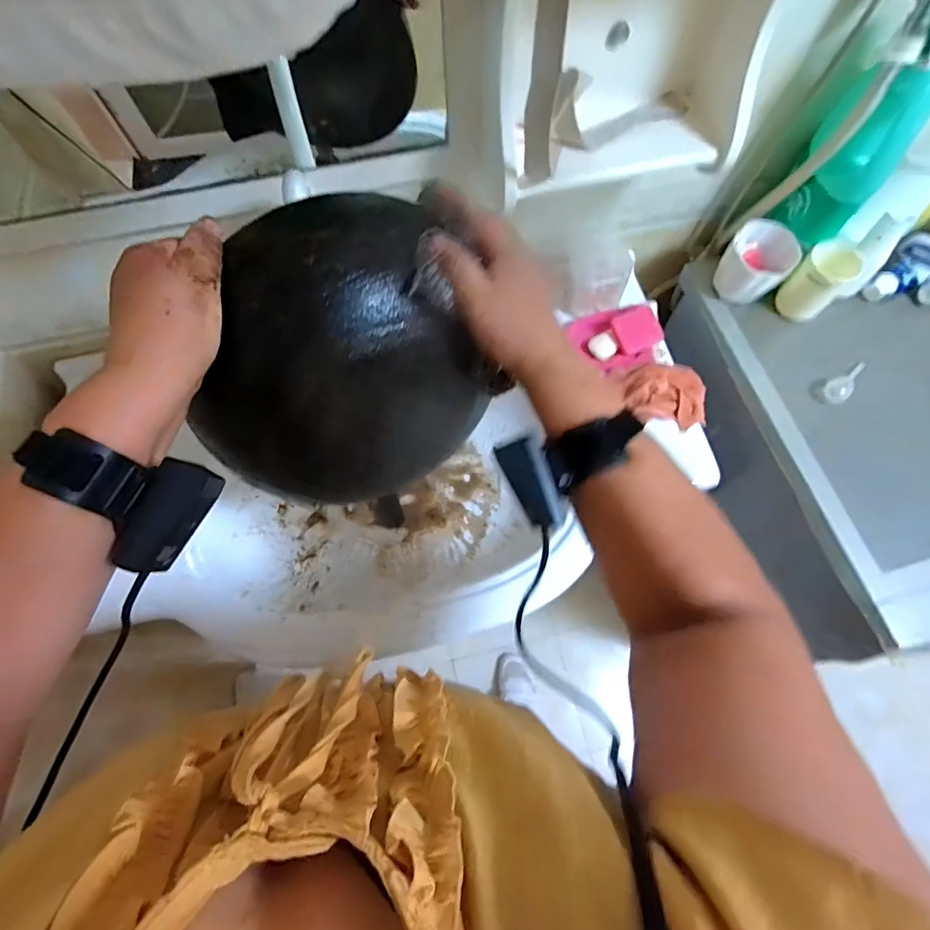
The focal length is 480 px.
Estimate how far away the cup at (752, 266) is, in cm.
69.0
